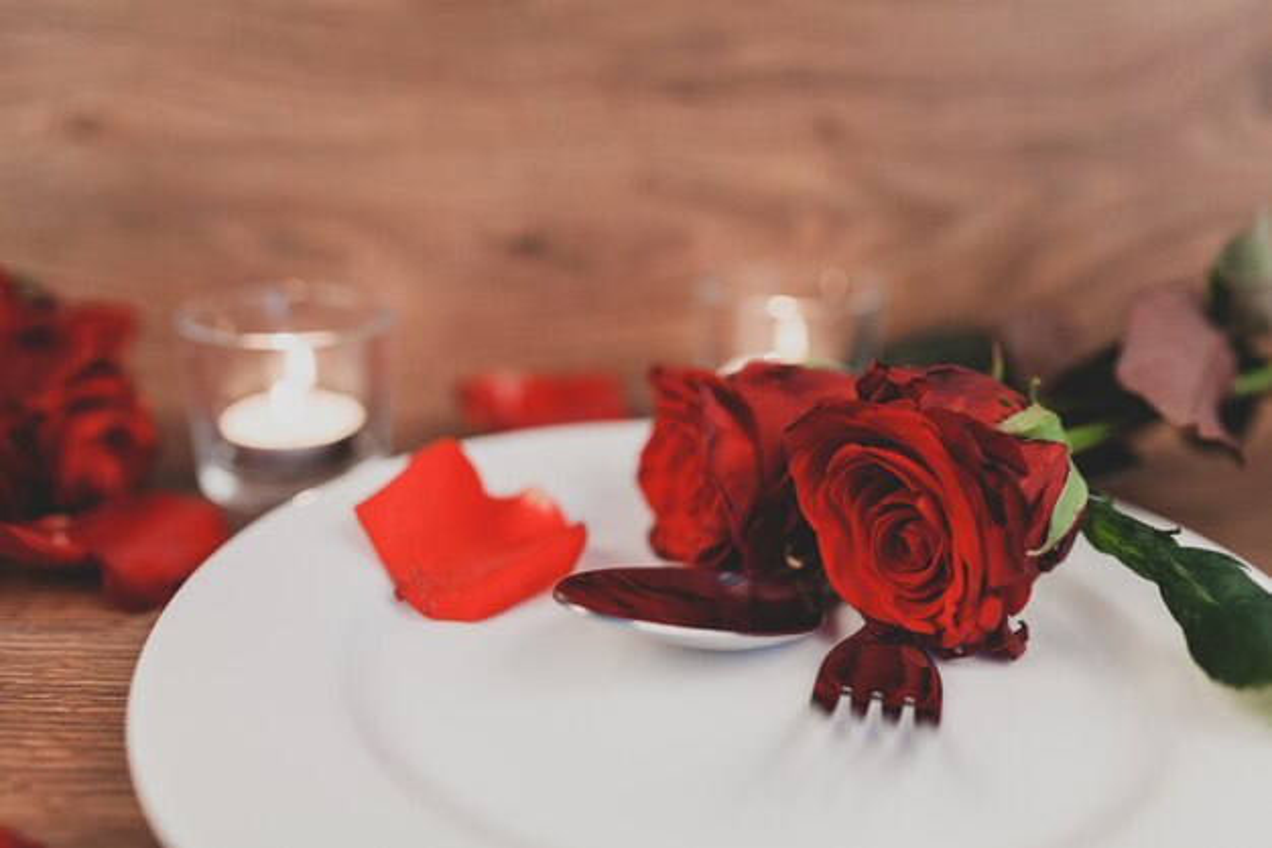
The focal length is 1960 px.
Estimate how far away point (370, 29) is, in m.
0.544
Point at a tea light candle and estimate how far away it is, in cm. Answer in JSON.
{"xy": [291, 409], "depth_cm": 51.6}
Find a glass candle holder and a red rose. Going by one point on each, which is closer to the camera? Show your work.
Glass candle holder: at (283, 389), depth ≈ 51.3 cm
Red rose: at (929, 503), depth ≈ 39.1 cm
Comparison: 39.1 < 51.3
Closer: red rose
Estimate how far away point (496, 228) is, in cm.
57.2
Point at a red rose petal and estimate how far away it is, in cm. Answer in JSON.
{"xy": [466, 537], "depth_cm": 45.7}
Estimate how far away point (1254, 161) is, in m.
0.566
